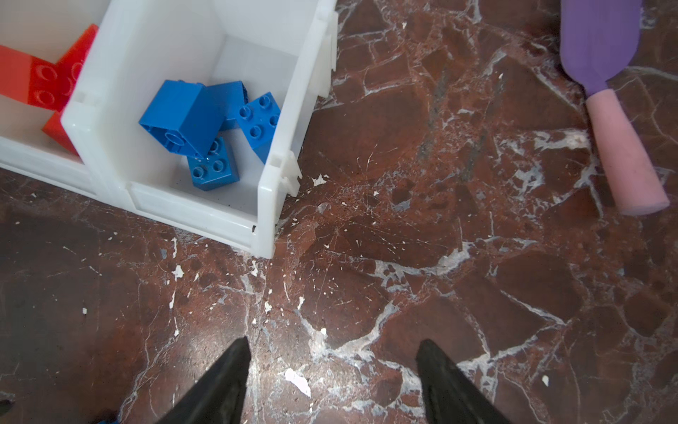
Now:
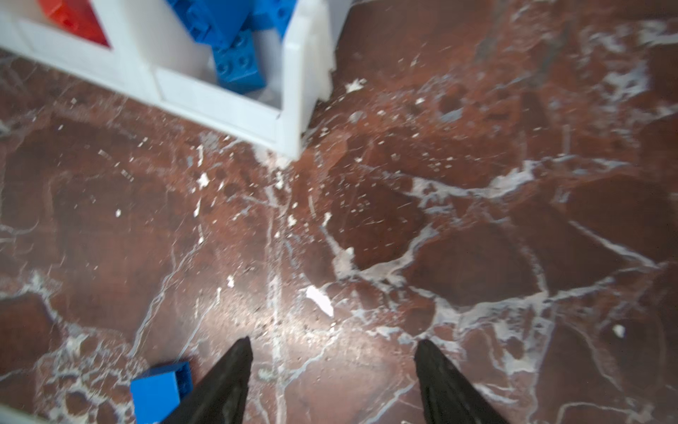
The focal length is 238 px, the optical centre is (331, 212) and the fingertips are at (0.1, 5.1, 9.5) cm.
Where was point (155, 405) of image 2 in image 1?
out of view
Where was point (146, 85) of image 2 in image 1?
[121, 196]
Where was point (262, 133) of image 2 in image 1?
[239, 238]
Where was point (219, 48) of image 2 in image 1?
[194, 158]
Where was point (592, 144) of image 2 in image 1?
[510, 227]
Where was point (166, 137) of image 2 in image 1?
[138, 230]
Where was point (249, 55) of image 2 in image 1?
[223, 160]
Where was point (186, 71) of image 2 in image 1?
[161, 177]
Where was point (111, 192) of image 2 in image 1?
[75, 289]
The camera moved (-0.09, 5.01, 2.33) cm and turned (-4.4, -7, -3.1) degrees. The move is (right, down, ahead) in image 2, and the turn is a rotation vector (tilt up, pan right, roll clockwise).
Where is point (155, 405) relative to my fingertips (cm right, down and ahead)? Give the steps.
In image 1: out of view, so can't triangulate
Estimated depth ≈ 17.8 cm
Right of the camera ≈ -13.2 cm
Down from the camera ≈ 13.5 cm
From the fingertips = (right, down, depth) - fingertips = (-13.2, 13.5, 17.8) - (0.1, 5.1, 9.5) = (-13.3, 8.4, 8.3) cm
Between the fingers? no
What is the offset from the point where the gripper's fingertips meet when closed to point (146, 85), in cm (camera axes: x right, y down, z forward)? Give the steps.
In image 1: (121, 196)
Lens distortion: small, but non-square pixels can throw off triangulation
Estimated depth ≈ 16.3 cm
Right of the camera ≈ -12.7 cm
Down from the camera ≈ -8.1 cm
From the fingertips = (right, down, depth) - fingertips = (-12.7, -8.1, 16.3) - (0.1, 5.1, 9.5) = (-12.8, -13.2, 6.8) cm
Between the fingers? no
